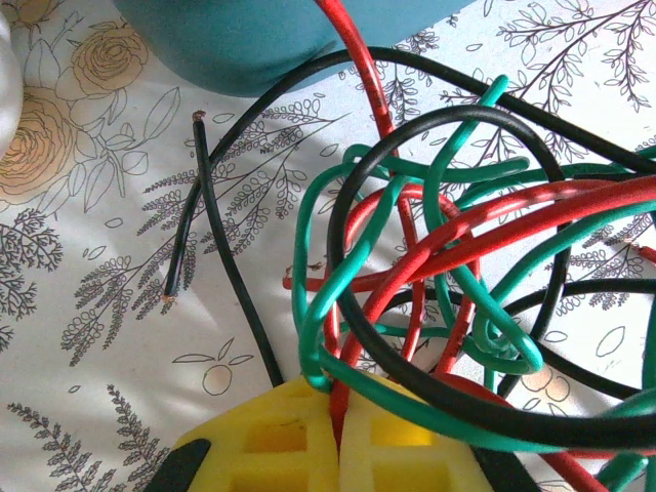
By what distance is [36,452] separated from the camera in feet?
0.354

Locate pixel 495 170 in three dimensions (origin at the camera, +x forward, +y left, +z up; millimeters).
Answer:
(87, -36, 17)

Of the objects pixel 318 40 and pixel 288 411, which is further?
pixel 318 40

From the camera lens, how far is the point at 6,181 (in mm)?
128

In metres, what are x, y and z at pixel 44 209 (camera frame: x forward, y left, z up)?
(0.125, 0.091, 0.012)

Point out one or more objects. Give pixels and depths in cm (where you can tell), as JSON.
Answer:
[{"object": "loose black cable", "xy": [189, 205]}, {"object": "red strand", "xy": [344, 395]}, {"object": "knot", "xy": [452, 265], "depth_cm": 6.6}]

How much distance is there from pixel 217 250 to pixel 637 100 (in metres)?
0.140

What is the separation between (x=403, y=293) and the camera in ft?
0.368

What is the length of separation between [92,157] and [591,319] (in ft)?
0.522

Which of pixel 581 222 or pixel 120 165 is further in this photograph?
pixel 120 165

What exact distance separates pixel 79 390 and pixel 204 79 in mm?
95

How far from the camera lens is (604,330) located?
0.359 ft

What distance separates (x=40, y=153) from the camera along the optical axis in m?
0.130

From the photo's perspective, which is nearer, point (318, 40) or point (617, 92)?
point (318, 40)

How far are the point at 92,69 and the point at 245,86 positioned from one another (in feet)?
0.209

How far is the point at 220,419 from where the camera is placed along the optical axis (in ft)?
0.229

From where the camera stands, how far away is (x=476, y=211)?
6.6 cm

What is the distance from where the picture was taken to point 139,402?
0.110 metres
